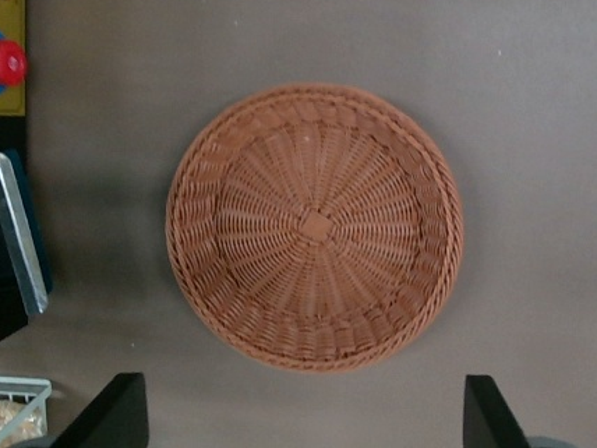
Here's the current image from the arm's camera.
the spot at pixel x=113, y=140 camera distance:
0.596 metres
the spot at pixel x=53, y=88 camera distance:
0.592 metres
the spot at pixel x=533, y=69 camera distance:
0.519 metres
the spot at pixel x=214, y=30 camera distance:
0.555 metres
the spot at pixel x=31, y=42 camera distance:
0.583 metres
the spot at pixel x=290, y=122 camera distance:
0.545 metres
